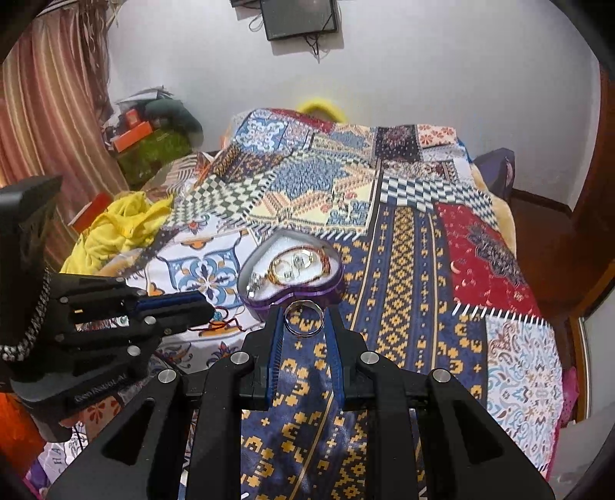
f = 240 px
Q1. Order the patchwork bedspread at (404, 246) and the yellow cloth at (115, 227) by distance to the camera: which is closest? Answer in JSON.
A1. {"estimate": "patchwork bedspread"}

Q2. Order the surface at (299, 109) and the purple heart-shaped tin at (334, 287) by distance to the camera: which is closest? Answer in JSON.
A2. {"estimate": "purple heart-shaped tin at (334, 287)"}

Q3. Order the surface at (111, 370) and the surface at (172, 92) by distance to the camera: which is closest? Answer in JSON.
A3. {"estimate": "surface at (111, 370)"}

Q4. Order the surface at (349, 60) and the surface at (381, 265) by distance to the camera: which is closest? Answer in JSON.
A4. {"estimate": "surface at (381, 265)"}

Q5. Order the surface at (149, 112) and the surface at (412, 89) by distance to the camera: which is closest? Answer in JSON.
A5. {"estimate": "surface at (412, 89)"}

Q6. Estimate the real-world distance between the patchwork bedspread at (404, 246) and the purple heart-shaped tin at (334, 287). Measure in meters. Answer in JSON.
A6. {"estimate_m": 0.102}

